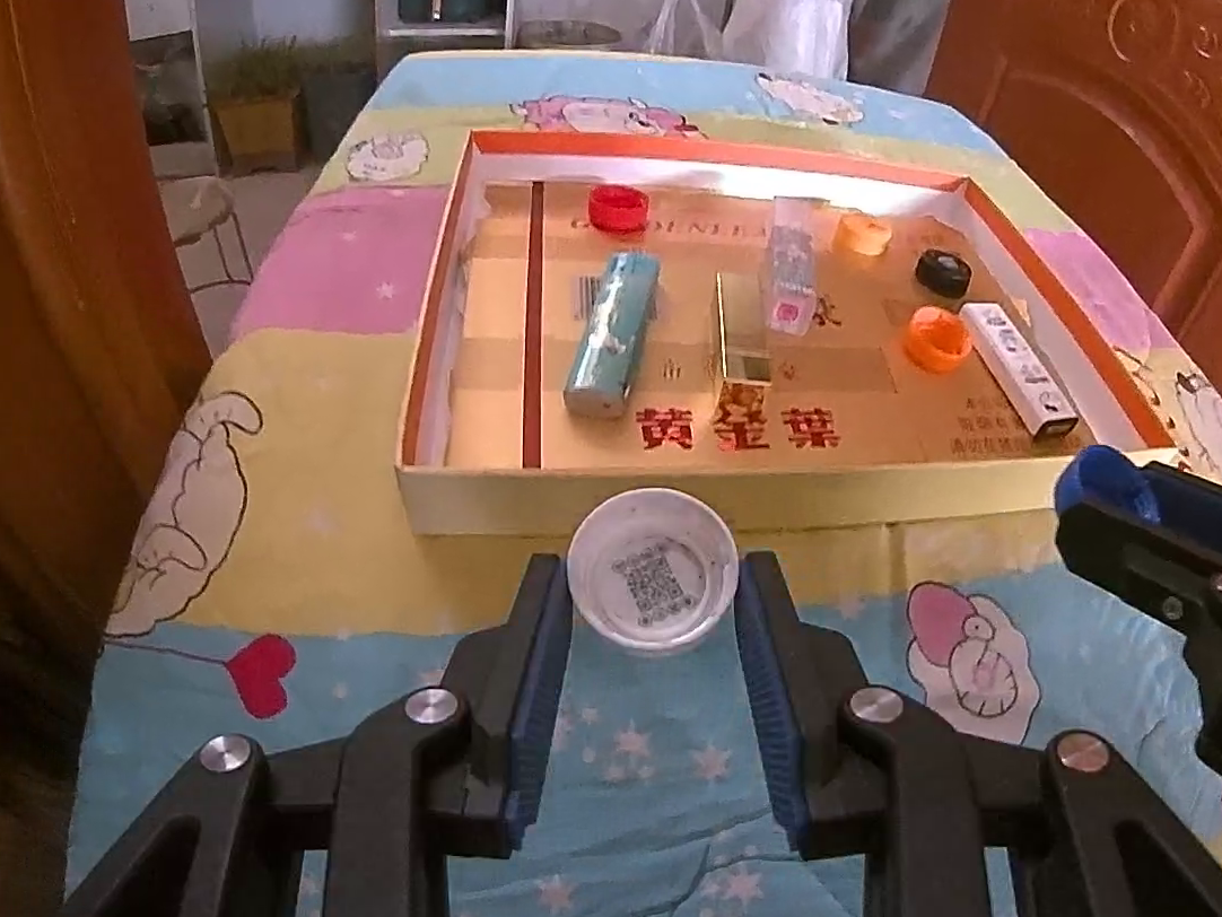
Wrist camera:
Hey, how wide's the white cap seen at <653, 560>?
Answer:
about 3.0 cm
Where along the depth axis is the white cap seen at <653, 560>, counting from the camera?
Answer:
about 12.5 cm
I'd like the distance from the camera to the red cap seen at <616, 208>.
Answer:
about 32.8 cm
